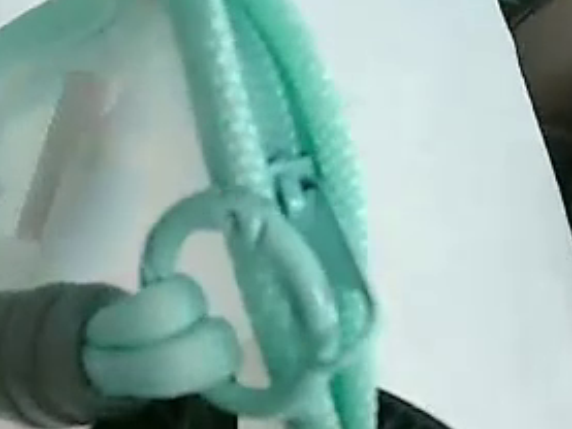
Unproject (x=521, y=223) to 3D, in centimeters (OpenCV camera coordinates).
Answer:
(11.0, 0.4, 43.3)

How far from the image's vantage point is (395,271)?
0.377 m

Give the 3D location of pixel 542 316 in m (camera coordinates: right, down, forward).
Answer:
(0.118, 0.047, 0.425)

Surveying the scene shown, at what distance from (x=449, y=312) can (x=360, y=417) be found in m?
0.287

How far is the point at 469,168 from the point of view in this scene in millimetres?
420

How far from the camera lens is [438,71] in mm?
425

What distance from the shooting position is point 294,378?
10.7 cm

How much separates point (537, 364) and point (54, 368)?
1.105 feet

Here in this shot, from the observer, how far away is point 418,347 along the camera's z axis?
373mm

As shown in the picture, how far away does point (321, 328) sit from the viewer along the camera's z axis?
0.346ft

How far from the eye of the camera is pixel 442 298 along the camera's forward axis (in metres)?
0.389

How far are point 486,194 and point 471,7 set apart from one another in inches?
3.80

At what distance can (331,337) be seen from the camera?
105mm

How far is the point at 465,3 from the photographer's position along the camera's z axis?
0.451 m

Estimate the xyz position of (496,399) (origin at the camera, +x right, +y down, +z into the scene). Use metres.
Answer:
(0.090, 0.079, 0.393)
